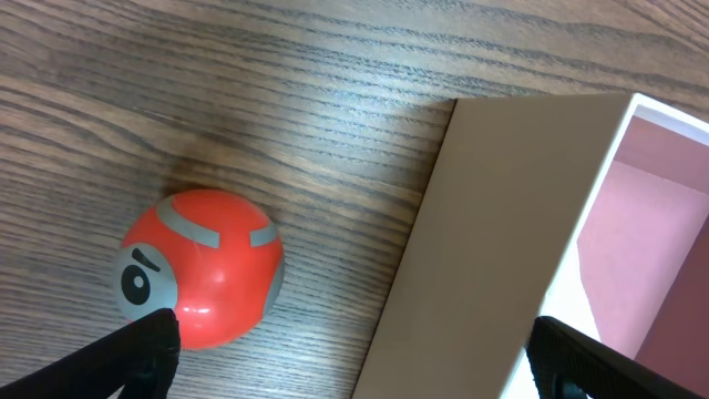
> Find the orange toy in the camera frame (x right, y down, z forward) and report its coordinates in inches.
(-1.9, 0.8, 4.4)
